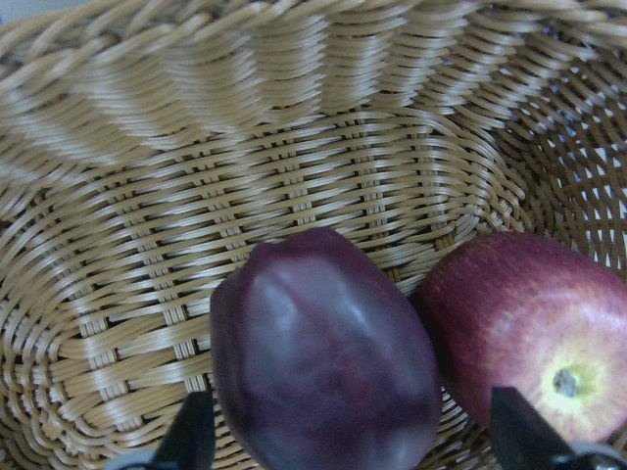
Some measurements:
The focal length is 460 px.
The distance between the lens and the surface at (182, 54) is 13.4 cm.
The surface at (286, 359) is at a depth of 13.8 cm.
Looking through the camera, the surface at (215, 81) is about 15.4 cm away.
The camera sees the surface at (539, 385) at a depth of 15.2 cm.
The z-distance from the camera to the surface at (60, 63) is 12.0 cm.
The distance between the lens and the surface at (125, 150) is 17.7 cm.
From the viewpoint of this photo, the surface at (478, 55) is 16.9 cm away.
The surface at (286, 359) lies at a distance from the surface at (60, 63) of about 10.4 cm.
